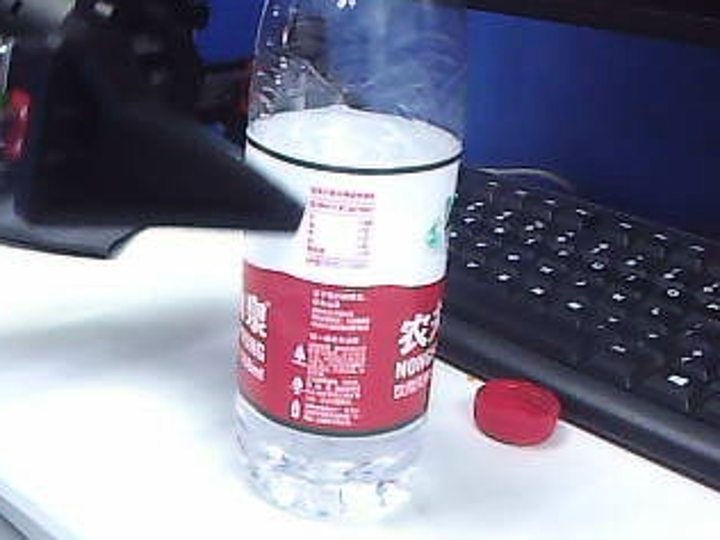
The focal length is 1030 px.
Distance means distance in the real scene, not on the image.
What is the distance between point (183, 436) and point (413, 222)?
140 mm

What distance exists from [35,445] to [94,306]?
4.85 inches

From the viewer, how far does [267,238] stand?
1.042 feet

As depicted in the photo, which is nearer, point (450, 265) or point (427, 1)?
point (427, 1)

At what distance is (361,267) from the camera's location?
31.1cm

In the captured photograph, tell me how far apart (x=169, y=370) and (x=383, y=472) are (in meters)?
0.130

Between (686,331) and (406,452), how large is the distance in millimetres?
163

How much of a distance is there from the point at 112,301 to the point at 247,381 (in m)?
0.171

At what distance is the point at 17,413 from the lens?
1.294ft

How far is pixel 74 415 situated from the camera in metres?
0.397

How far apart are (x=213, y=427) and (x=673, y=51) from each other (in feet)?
1.248

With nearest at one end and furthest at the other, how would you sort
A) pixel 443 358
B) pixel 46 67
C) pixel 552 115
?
pixel 46 67
pixel 443 358
pixel 552 115

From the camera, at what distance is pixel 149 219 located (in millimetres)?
305

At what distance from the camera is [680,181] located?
649mm

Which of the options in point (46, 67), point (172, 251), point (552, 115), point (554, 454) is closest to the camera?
point (46, 67)

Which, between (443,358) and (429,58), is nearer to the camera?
(429,58)

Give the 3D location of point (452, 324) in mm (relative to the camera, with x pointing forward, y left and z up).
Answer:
(475, -41, -25)

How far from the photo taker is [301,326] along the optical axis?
32.2 centimetres

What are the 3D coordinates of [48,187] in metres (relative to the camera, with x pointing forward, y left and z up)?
(0.297, 0.091, 0.024)

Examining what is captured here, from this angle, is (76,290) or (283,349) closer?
(283,349)

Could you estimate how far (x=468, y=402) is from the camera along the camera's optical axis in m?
0.438

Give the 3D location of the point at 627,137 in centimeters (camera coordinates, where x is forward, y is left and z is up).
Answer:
(66.4, -16.4, 8.2)

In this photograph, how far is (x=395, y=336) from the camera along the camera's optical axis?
323 mm
